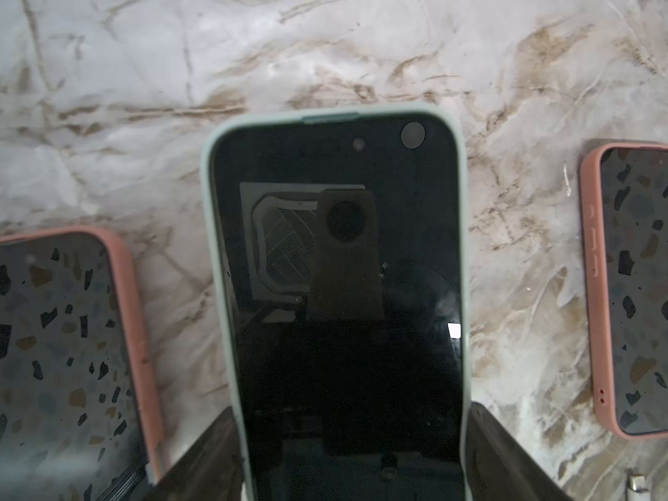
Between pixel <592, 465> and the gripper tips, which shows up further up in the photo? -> the gripper tips
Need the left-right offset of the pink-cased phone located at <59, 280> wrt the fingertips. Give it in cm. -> 11.1 centimetres left
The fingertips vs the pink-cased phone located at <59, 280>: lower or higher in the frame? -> lower
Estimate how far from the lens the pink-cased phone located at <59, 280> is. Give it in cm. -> about 10.6 centimetres
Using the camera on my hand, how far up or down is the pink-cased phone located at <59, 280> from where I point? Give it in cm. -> 3.4 centimetres up
